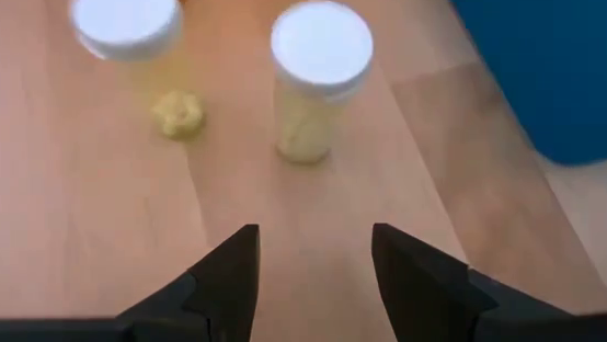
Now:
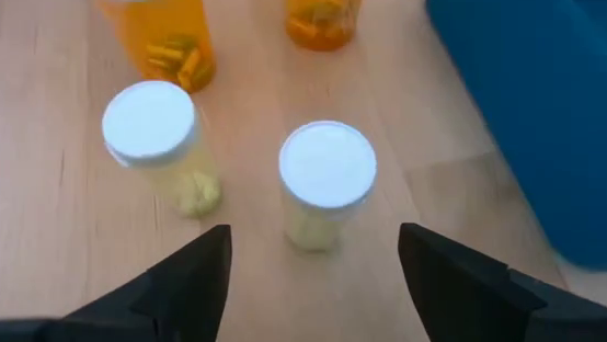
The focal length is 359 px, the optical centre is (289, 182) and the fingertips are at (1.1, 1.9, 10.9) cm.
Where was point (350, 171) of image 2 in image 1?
[348, 48]
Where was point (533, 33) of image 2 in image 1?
out of view
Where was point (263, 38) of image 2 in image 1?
out of view
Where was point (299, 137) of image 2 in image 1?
[292, 17]
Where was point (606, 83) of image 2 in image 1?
out of view
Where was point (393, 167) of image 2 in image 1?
[381, 80]
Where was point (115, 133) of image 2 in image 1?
[87, 19]
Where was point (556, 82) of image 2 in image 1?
out of view
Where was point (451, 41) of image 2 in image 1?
out of view
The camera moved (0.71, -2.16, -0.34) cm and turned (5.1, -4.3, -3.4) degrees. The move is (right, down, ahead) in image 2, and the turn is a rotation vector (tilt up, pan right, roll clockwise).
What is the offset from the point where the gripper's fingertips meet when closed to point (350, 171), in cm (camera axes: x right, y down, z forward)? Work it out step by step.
Same point in image 1: (348, 48)
Lens distortion: small
Corrected for the turn = (348, 48) rotated by (-5.1, 4.3, 3.4) degrees = (381, 86)
Disparity in y = 86 - 171 = -85 px
Pixels from centre = 86 - 182 = -96 px
Depth = (focal length × move down - pixels from centre × move ahead) / disparity = (359 × (-2.16) - (-96) × (-0.34)) / (-85) = (-775.44 - 32.64) / (-85) = -808.08 / (-85) = 9.5 cm
Right of the camera = (x - centre x) × depth / focal length = (350 - 289) × 9.5 / 359 = 1.6 cm
Down from the camera = (y - centre y) × depth / focal length = (171 - 182) × 9.5 / 359 = -0.3 cm
Offset = (right, down, depth) - fingertips = (1.6, -0.3, 9.5) - (1.1, 1.9, 10.9) = (0.5, -2.2, -1.4) cm
Between the fingers? no
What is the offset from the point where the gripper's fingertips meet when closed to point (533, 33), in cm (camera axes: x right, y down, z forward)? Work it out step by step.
Same point in image 1: out of view, so can't triangulate
Estimated depth ≈ 13.0 cm
Right of the camera ≈ 9.0 cm
Down from the camera ≈ -5.5 cm
Offset = (right, down, depth) - fingertips = (9.0, -5.5, 13.0) - (1.1, 1.9, 10.9) = (7.9, -7.4, 2.1) cm
Between the fingers? no
